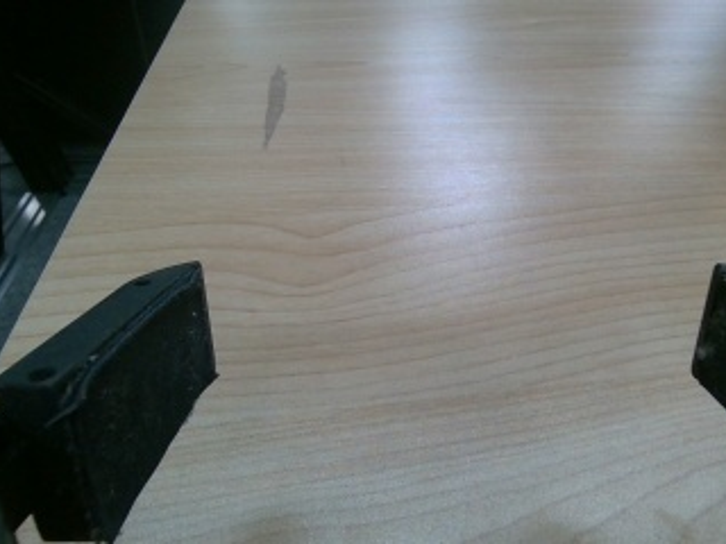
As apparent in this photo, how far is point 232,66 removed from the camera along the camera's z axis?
0.999ft

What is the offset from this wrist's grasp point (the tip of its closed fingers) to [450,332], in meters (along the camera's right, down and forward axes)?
(0.010, 0.018, 0.049)

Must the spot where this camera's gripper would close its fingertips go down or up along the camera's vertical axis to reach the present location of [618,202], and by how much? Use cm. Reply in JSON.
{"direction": "up", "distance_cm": 3.2}

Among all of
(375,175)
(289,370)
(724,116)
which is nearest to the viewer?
(289,370)

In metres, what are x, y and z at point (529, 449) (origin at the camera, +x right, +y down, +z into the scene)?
(0.045, 0.048, 0.130)

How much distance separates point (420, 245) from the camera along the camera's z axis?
0.619 ft

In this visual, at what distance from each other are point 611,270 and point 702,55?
0.238 m

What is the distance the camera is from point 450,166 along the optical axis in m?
0.225

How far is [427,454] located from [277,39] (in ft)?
0.974

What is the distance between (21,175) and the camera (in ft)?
4.303

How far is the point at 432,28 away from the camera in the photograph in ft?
1.140

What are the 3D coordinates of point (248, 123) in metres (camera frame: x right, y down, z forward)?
(-0.058, -0.076, 0.257)

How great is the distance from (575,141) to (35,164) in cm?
139.8

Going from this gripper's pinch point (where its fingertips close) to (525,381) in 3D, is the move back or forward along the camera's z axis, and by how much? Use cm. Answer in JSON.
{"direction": "forward", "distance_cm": 3.4}

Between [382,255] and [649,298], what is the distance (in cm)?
9.7

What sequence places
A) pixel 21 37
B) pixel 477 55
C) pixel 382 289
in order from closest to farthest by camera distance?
pixel 382 289 < pixel 477 55 < pixel 21 37

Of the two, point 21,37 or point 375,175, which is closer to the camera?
point 375,175

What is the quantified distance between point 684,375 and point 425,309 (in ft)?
0.272

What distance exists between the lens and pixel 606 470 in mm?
125

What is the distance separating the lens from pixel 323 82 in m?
0.289

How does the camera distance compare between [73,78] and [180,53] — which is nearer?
[180,53]

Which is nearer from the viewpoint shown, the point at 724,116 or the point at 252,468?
the point at 252,468

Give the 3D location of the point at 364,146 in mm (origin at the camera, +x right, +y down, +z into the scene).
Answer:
(1, -61, 240)

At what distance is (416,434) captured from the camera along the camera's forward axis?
0.135 metres

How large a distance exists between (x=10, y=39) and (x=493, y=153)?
1286 mm

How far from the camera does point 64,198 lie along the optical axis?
1356 mm

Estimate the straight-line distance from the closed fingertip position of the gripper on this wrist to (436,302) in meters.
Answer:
0.059
